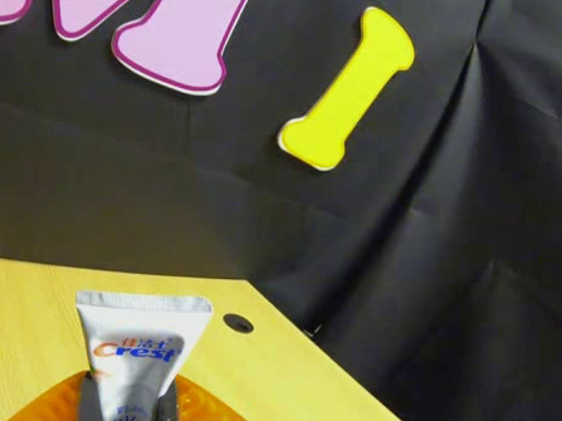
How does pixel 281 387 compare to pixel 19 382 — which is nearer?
pixel 19 382

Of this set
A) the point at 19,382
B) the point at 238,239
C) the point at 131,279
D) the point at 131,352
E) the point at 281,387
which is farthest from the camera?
the point at 238,239

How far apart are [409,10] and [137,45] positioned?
1.567 ft

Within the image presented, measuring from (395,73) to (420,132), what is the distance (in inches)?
7.28

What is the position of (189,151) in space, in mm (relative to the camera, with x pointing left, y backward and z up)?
(117, -512, 88)

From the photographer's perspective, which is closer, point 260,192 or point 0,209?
point 0,209

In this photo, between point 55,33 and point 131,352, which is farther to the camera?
point 55,33

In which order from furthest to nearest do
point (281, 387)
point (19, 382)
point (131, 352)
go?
point (281, 387)
point (19, 382)
point (131, 352)

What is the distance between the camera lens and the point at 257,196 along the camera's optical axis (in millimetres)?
631

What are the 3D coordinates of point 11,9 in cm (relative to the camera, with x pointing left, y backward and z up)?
(22.7, -26.8, 21.9)

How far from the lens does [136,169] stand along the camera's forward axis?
48.0 centimetres

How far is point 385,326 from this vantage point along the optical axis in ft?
2.731

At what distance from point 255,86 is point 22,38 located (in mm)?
299

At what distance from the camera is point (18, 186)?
39.3 cm

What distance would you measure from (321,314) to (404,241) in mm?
252

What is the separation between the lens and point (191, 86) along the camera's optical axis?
1.482 feet

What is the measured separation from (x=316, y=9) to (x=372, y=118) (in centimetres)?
24.7

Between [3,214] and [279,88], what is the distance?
0.410 meters

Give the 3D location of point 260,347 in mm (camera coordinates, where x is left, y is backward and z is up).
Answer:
(19, -587, -234)

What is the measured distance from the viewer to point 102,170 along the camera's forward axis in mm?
451

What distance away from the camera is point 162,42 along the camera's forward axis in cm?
39.6

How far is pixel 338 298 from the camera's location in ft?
2.835

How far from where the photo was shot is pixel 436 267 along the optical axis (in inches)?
32.21
